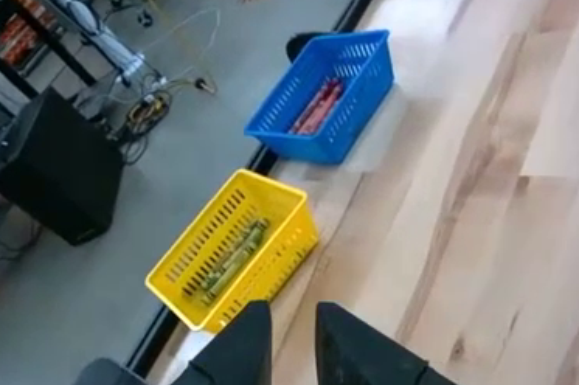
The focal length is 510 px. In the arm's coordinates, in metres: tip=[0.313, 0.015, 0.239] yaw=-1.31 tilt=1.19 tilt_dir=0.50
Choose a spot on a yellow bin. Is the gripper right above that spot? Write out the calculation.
Yellow bin: pixel (252, 199)
Spot straight below the gripper: below the image
Offset right in the image ≈ -0.139 m
Offset up in the image ≈ 0.335 m
Image right, in the arm's axes = (cos(yaw), sin(yaw)) = (cos(-1.31), sin(-1.31)) = (0.258, -0.966)
Image up, in the arm's axes = (-sin(yaw), cos(yaw)) = (0.966, 0.258)
Move = offset right × image right + offset up × image up = -0.139 × (0.258, -0.966) + 0.335 × (0.966, 0.258) = (0.288, 0.221) m
New position = tip + move = (0.313, 0.015) + (0.288, 0.221) = (0.601, 0.236) m
Distance to move = √(0.288² + 0.221²) = 0.363 m
Lined up (within 0.02 m)? 0.363 ≥ 0.02, so no
